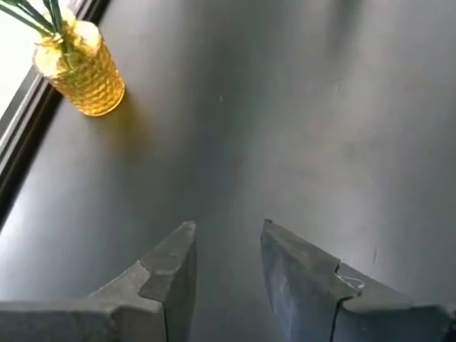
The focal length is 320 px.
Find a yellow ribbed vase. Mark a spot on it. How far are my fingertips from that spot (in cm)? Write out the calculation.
Where the fingertips would meet: pixel (230, 235), depth ≈ 11.0 cm
Yellow ribbed vase: pixel (73, 59), depth ≈ 30.1 cm
Ahead = object depth - fingertip depth = 30.1 - 11.0 = 19.1 cm
Right of the fingertips ≈ -13.2 cm
Down from the fingertips ≈ -13.4 cm
Total distance = sqrt(ahead^2 + right^2 + down^2) = sqrt(19.1^2 + (-13.2)^2 + (-13.4)^2) = 26.8 cm
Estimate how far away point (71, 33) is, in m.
0.295
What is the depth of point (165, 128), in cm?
33.9
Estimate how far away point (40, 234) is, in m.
0.316
